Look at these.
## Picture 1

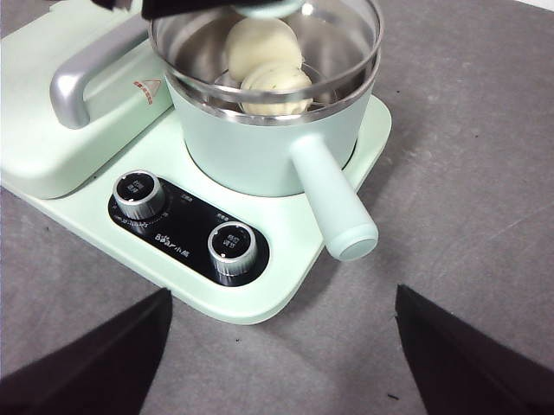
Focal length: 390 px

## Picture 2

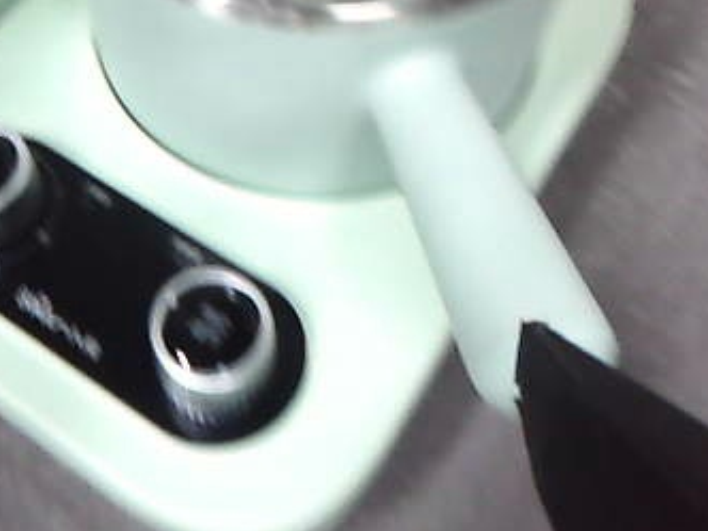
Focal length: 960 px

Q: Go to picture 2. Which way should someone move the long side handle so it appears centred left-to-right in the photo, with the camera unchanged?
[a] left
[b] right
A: [a]
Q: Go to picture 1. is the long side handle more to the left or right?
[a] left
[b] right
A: [a]
